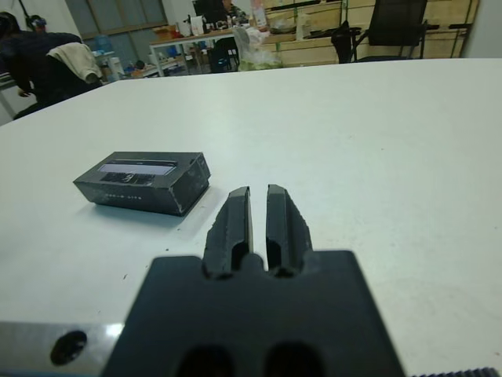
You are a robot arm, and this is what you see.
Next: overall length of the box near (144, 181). 12.8 cm
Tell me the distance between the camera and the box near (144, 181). 19.5 cm
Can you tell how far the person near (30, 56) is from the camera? 145.2 cm
